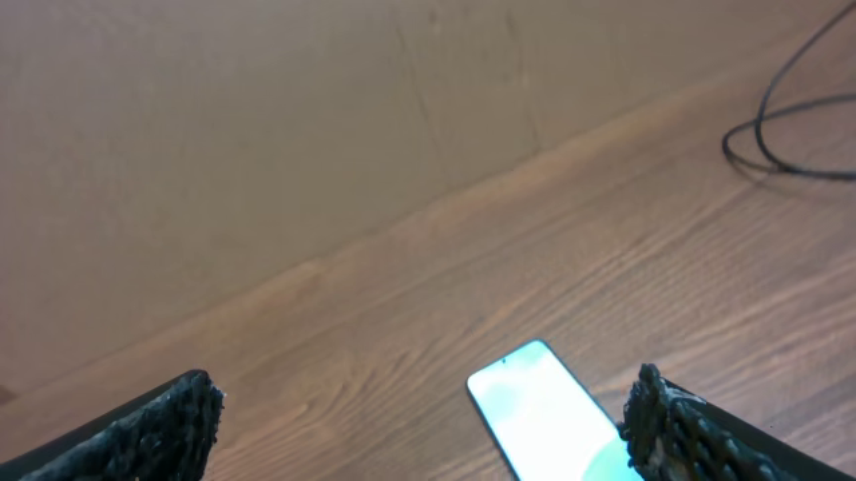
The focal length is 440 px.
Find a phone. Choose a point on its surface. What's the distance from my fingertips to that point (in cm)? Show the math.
Where the fingertips would meet: pixel (424, 394), depth: about 9.5 cm
Phone: pixel (554, 432), depth: about 29.8 cm
Ahead = object depth - fingertip depth = 29.8 - 9.5 = 20.3 cm
Right of the fingertips: about 8.7 cm
Down from the fingertips: about 9.8 cm
Total distance = sqrt(ahead^2 + right^2 + down^2) = sqrt(20.3^2 + 8.7^2 + 9.8^2) = 24.2 cm
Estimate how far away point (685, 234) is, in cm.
41.7
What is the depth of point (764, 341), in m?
0.307
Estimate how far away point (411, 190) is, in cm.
62.5
